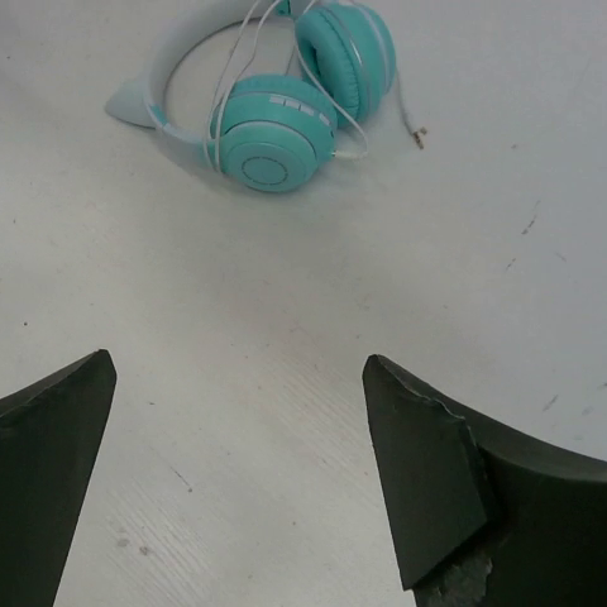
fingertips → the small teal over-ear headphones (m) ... 0.224
